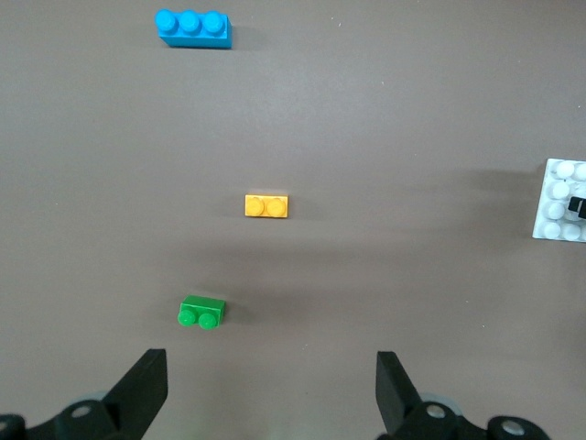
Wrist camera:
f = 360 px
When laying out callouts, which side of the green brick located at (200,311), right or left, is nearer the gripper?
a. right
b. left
a. right
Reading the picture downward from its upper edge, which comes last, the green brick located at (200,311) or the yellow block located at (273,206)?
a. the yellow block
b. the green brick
b. the green brick
